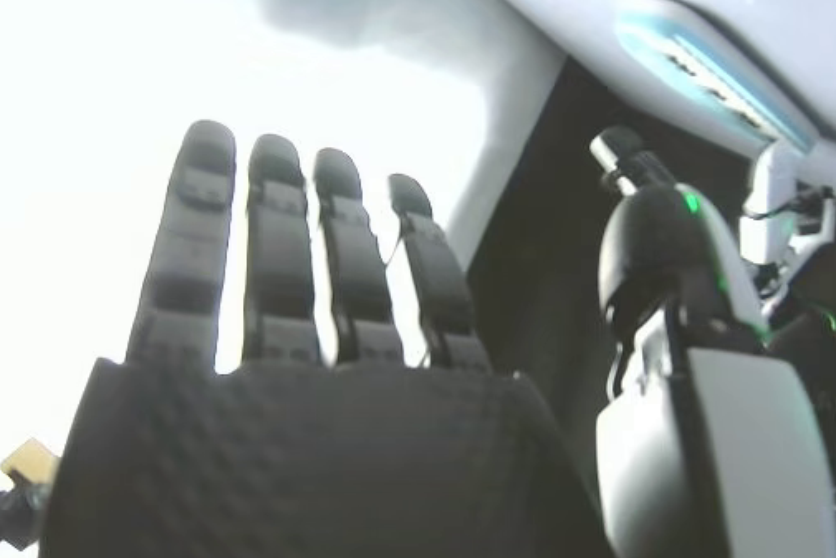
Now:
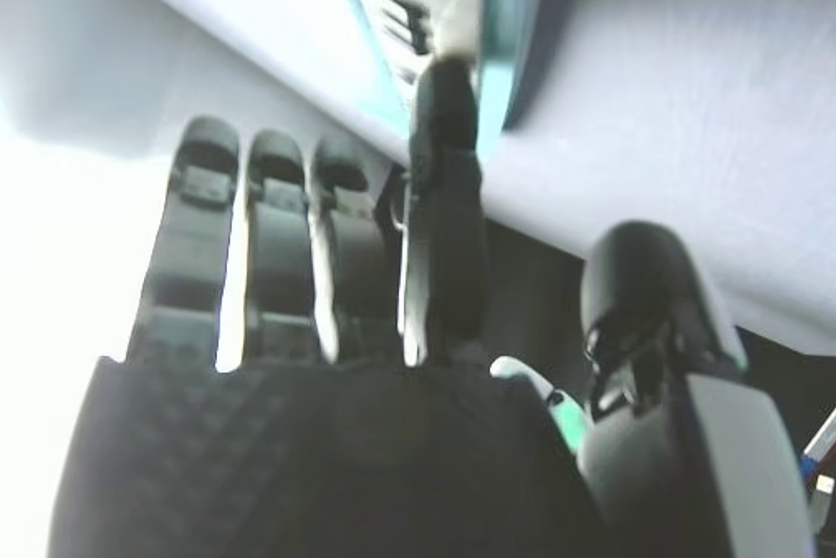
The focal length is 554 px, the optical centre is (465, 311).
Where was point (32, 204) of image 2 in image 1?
[270, 84]
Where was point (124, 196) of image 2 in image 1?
[338, 81]
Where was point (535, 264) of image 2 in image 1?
[707, 170]
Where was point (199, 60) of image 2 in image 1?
out of view
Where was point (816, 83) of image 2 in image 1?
out of view
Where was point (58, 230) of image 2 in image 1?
[288, 109]
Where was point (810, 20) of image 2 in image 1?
out of view
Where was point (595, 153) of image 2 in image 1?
[784, 11]
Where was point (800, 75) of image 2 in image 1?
out of view
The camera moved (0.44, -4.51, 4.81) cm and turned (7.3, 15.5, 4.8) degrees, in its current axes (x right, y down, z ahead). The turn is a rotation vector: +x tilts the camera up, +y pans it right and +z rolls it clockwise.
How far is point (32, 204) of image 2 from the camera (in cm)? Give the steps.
Match in image 1: (270, 84)
Lens distortion: too large to triangulate
Depth by eye ≈ 41.5 cm
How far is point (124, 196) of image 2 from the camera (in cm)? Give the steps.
Match in image 1: (338, 81)
Lens distortion: small
Without the rotation = (338, 81) rotated by (-7.3, -15.5, -4.8) degrees = (157, 159)
Parallax in y = 159 - 196 = -37 px
Pixels from centre = 159 - 311 = -152 px
Depth = (focal length · move down - pixels from centre · move ahead) / parallax = (554 · (-4.51) - (-152) · 4.81) / (-37) = (-2498.54 - (-731.12)) / (-37) = -1767.42 / (-37) = 47.8 cm
